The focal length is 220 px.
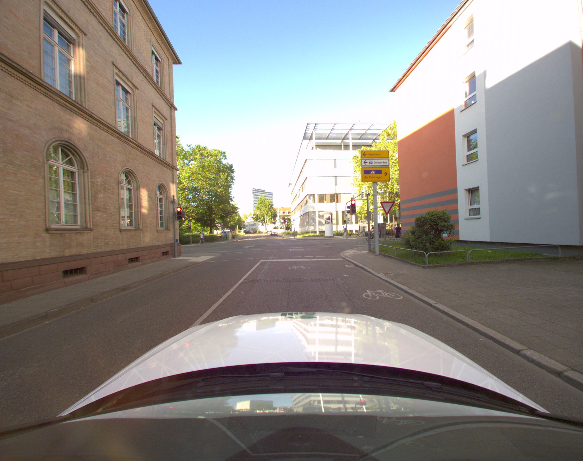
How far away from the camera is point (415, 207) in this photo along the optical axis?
609 inches

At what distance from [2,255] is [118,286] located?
2458 mm

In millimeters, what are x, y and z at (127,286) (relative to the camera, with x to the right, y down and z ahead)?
(-5236, 1754, 6805)

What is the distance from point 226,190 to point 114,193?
2478 centimetres

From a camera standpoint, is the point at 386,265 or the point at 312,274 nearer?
the point at 312,274

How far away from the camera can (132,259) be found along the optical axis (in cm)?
1036

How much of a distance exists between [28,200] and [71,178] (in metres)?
2.21

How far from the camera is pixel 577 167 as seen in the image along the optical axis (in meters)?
7.22

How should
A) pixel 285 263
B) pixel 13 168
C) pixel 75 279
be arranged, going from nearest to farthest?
pixel 13 168 → pixel 75 279 → pixel 285 263

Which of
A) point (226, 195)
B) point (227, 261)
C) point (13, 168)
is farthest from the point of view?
point (226, 195)

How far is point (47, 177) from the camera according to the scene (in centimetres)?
643

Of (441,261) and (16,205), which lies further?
(441,261)

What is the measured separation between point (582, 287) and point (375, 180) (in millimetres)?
7816

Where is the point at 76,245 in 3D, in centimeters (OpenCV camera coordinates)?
(-731, 52, 728)

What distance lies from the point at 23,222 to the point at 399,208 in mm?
20532

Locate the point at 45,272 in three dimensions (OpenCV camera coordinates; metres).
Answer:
(-7.09, 1.20, 6.18)

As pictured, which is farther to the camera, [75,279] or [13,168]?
[75,279]

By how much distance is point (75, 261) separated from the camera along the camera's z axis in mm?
7130

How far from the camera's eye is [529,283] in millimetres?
5027

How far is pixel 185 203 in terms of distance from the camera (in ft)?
109

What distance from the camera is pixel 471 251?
8757 mm

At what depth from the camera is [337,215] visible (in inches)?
1882

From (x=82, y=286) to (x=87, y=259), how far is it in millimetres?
1405
